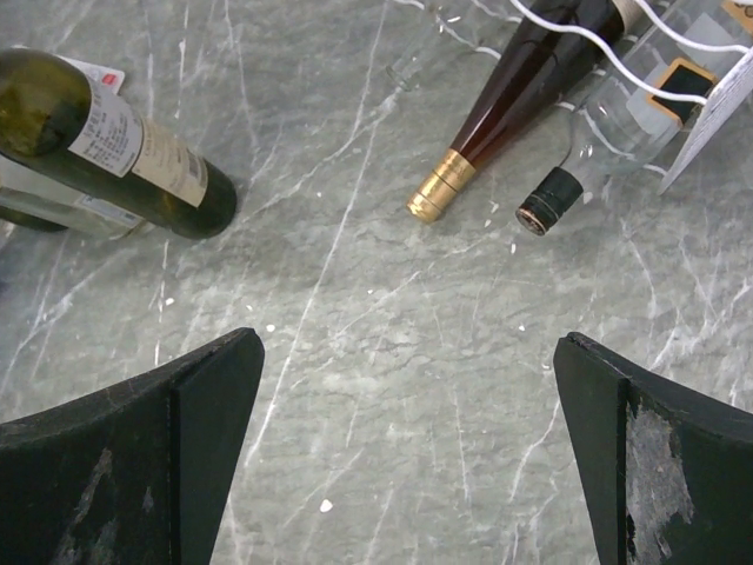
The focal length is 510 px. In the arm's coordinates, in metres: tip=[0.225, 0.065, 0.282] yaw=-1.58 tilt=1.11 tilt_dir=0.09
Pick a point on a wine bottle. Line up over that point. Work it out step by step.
Wine bottle: pixel (547, 58)
Going straight down, the gripper lands at: (488, 379)
Error right in the image: about 0.059 m
Error up in the image: about 0.246 m
Image right, in the arm's axes = (cos(yaw), sin(yaw)) = (cos(-1.58), sin(-1.58)) = (-0.009, -1.000)
Image up, in the arm's axes = (-sin(yaw), cos(yaw)) = (1.000, -0.009)
Move = error right * image right + error up * image up = 0.059 * (-0.009, -1.000) + 0.246 * (1.000, -0.009) = (0.245, -0.061) m
Target = tip + move = (0.225, 0.065) + (0.245, -0.061) = (0.470, 0.004) m
Length of the move = sqrt(0.245^2 + (-0.061)^2) = 0.252 m
Lined up before moving (within 0.02 m)? 0.252 >= 0.02, so no
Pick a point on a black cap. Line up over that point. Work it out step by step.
Black cap: pixel (558, 191)
Going straight down, the gripper lands at: (488, 379)
Error right in the image: about 0.060 m
Error up in the image: about 0.134 m
Image right, in the arm's axes = (cos(yaw), sin(yaw)) = (cos(-1.58), sin(-1.58)) = (-0.009, -1.000)
Image up, in the arm's axes = (-sin(yaw), cos(yaw)) = (1.000, -0.009)
Move = error right * image right + error up * image up = 0.060 * (-0.009, -1.000) + 0.134 * (1.000, -0.009) = (0.133, -0.061) m
Target = tip + move = (0.225, 0.065) + (0.133, -0.061) = (0.358, 0.004) m
Length of the move = sqrt(0.133^2 + (-0.061)^2) = 0.146 m
Lined up before moving (within 0.02 m)? 0.146 >= 0.02, so no
